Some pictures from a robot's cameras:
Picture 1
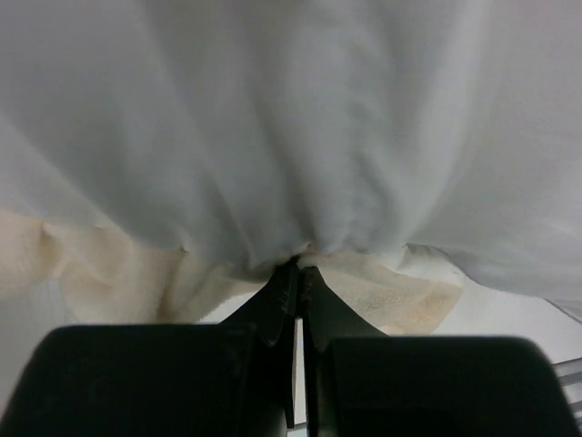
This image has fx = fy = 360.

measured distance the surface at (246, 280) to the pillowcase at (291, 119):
7.3 cm.
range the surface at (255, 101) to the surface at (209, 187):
3.8 cm.
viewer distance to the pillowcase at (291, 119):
13.3 cm.
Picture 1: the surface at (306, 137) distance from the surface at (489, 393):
11.5 cm.
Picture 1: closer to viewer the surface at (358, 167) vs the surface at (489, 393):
The surface at (489, 393).
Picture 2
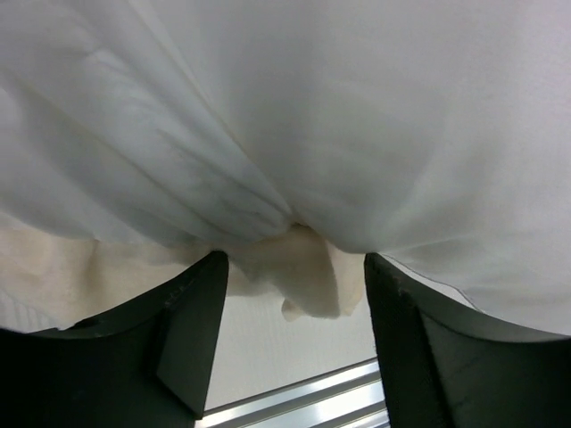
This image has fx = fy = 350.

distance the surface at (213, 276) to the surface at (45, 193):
6.2 cm.
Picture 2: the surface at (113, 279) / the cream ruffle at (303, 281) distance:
8.3 cm.
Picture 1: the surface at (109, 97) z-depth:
13.2 cm.
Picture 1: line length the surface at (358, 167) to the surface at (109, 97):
9.9 cm.
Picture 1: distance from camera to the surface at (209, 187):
14.3 cm.
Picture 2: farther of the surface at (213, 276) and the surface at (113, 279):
The surface at (113, 279).
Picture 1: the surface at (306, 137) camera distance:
13.5 cm.
